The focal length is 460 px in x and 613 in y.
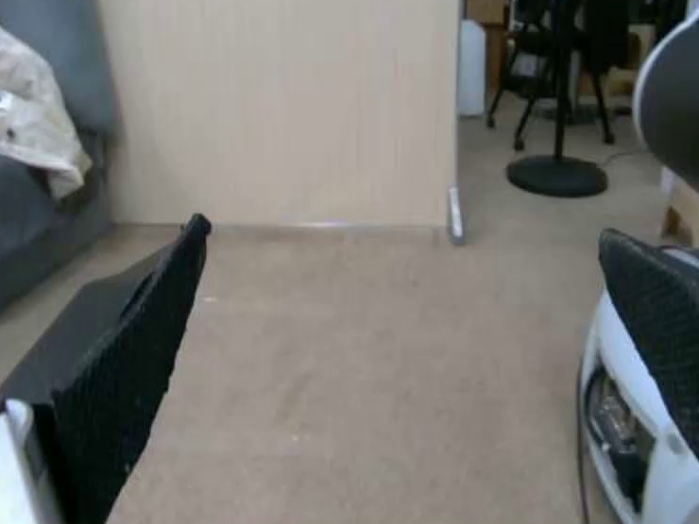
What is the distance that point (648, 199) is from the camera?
1689mm

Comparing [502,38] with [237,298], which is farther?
[502,38]

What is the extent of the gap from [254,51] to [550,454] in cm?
116.3

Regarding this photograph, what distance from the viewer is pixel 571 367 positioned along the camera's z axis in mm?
926

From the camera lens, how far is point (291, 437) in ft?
2.68

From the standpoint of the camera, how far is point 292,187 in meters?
1.52

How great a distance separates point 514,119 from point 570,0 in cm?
100.2

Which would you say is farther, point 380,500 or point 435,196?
point 435,196

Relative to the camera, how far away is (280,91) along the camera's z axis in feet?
4.72

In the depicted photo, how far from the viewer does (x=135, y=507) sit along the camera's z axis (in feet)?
2.34

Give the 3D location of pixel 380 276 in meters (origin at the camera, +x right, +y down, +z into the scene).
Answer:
(0.084, 0.029, 1.263)

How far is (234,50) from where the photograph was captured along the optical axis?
1.42 metres

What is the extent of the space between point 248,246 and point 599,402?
1.06 m

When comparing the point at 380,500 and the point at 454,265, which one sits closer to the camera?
the point at 380,500

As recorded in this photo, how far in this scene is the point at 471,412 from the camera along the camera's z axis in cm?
84.3

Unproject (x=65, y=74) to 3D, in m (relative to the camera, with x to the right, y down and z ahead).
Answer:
(-0.833, -0.415, 1.372)

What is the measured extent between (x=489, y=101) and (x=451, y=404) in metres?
2.65

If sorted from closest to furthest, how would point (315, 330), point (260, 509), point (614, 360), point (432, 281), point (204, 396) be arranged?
1. point (614, 360)
2. point (260, 509)
3. point (204, 396)
4. point (315, 330)
5. point (432, 281)

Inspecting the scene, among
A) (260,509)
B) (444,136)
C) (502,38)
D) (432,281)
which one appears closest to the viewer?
(260,509)

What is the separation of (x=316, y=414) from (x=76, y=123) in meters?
1.08

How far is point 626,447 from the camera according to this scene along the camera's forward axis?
57.7cm

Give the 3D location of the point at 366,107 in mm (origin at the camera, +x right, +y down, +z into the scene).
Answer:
(54, -360, 1423)

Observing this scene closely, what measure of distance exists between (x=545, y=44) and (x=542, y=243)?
1.09 m
